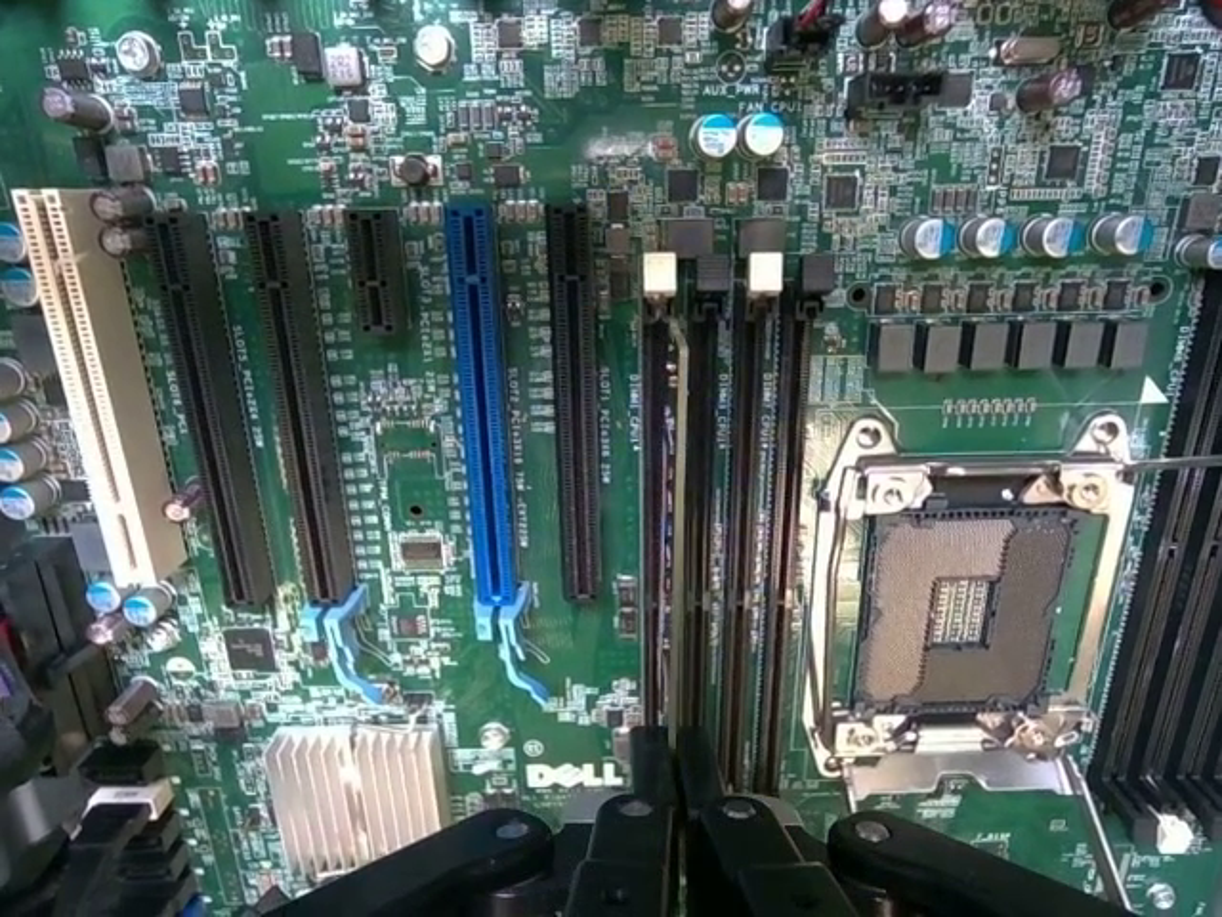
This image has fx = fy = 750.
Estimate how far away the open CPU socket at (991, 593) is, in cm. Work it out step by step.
Physical span ≈ 7.8 cm
Edges: (810, 596), (1112, 592)
Span in the image = √((1112 - 810)² + (596 - 592)²) = 302 px
Distance = focal length × physical span / span in the image = 750 × 7.8 / 302 = 19.4 cm
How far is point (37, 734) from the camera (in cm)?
14.2
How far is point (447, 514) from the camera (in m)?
0.182
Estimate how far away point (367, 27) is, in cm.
14.7
